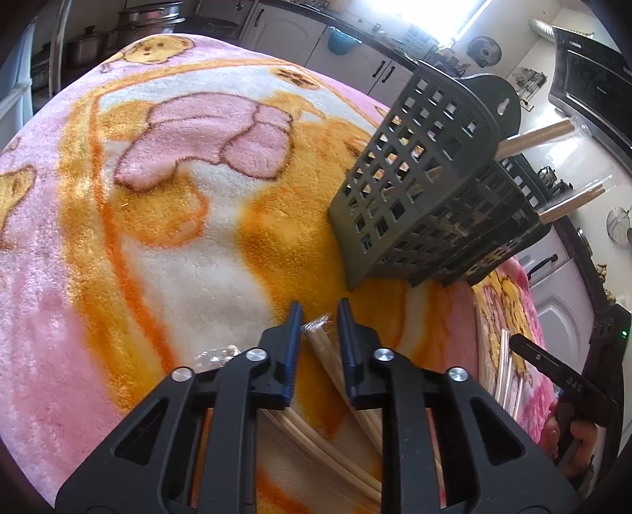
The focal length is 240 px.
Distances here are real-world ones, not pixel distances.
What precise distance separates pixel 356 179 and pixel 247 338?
113 mm

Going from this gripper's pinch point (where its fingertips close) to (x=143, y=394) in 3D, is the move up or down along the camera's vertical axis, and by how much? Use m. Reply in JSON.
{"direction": "down", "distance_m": 0.022}

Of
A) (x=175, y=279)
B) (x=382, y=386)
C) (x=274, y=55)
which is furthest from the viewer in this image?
(x=274, y=55)

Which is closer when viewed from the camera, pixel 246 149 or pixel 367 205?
pixel 367 205

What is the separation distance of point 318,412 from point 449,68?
210.4 centimetres

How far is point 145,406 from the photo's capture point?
1.85 inches

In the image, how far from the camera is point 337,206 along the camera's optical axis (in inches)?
6.54

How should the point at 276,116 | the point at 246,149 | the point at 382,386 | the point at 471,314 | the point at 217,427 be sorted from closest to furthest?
the point at 217,427 → the point at 382,386 → the point at 246,149 → the point at 471,314 → the point at 276,116

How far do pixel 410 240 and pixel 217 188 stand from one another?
0.116m

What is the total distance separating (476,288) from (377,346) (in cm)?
20.9

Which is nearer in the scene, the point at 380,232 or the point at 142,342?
the point at 142,342

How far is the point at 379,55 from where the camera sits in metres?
0.985

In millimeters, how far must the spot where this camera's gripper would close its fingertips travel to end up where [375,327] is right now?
38

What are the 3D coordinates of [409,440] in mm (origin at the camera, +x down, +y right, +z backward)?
(45, 22, -42)

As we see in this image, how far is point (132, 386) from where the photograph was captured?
2.60 inches

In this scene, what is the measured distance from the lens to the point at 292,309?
4.34 inches

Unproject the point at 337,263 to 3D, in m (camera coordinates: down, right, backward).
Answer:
(0.007, 0.014, -0.151)

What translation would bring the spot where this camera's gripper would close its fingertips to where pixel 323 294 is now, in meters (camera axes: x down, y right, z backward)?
(-0.011, 0.004, -0.003)

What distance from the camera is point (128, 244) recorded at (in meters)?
0.095

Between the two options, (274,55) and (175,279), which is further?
(274,55)

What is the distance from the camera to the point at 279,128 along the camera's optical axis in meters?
0.208

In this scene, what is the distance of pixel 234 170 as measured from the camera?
0.153 meters

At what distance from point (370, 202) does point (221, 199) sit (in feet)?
0.287

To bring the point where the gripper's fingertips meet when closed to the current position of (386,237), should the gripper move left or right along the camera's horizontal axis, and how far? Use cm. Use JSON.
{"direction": "right", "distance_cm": 3.7}

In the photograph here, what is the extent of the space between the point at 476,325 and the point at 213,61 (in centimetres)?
47.2

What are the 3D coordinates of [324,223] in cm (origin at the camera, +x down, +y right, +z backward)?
(-1.9, 0.6, -16.5)

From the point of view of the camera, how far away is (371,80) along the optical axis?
1119 millimetres
